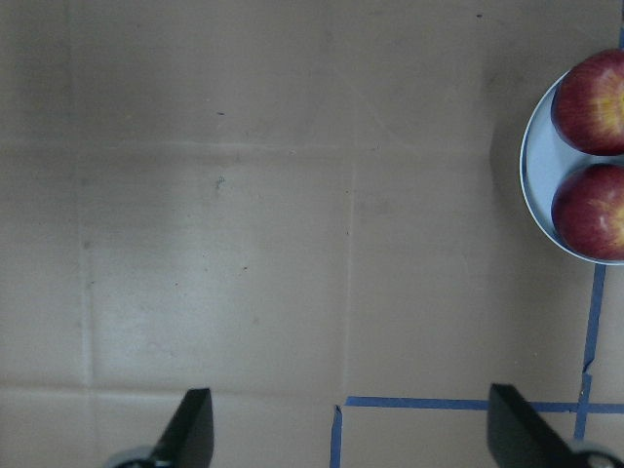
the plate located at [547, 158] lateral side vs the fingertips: Right.
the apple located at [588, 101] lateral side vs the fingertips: Right.
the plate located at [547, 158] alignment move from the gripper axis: Right by 190 millimetres, up by 102 millimetres.
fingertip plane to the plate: 241 millimetres.
